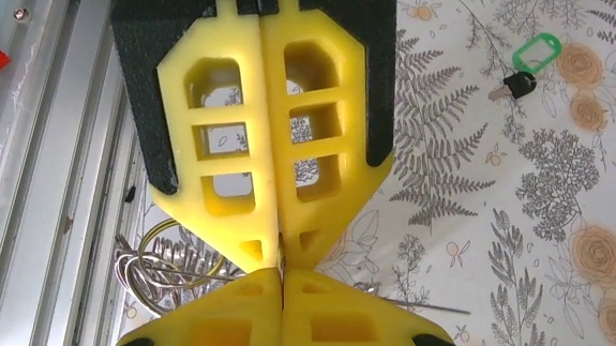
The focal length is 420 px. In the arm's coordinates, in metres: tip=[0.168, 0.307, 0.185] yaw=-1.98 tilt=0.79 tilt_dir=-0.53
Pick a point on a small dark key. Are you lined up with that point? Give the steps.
Small dark key: pixel (520, 84)
Where the gripper would land if it went straight down: (244, 284)
Error right in the picture ≈ 0.206 m
Error up in the picture ≈ 0.139 m
Picture right, in the arm's axes = (cos(yaw), sin(yaw)) = (cos(-1.98), sin(-1.98)) = (-0.398, -0.917)
Picture up, in the arm's axes = (-sin(yaw), cos(yaw)) = (0.917, -0.398)
Move = error right × picture right + error up × picture up = 0.206 × (-0.398, -0.917) + 0.139 × (0.917, -0.398) = (0.045, -0.244) m
Goal = tip + move = (0.168, 0.307) + (0.045, -0.244) = (0.213, 0.063) m
Length of the move = √(0.045² + (-0.244)²) = 0.248 m
Lined up (within 0.02 m)? 0.248 ≥ 0.02, so no
